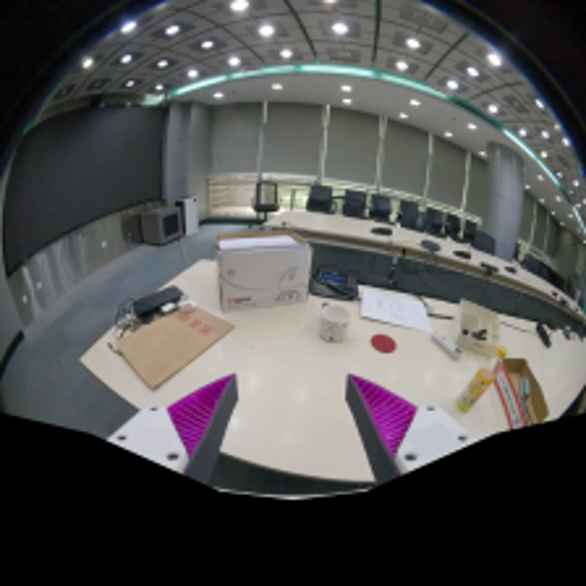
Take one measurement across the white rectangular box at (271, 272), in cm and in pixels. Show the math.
Physical size ≈ 31.3 cm
Opposite edges: (218, 272), (310, 272)
Apparent size = 310 − 218 = 92 px
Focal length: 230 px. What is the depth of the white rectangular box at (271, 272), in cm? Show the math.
Depth = focal length × physical size ÷ apparent size = 230 × 31.3 ÷ 92 = 78.2 cm
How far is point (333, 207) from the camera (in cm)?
488.1
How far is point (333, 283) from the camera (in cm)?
94.0
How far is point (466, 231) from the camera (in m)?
4.86
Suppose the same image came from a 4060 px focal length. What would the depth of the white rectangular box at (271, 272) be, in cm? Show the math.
Depth = focal length × physical size ÷ apparent size = 4060 × 31.3 ÷ 92 = 1381.3 cm
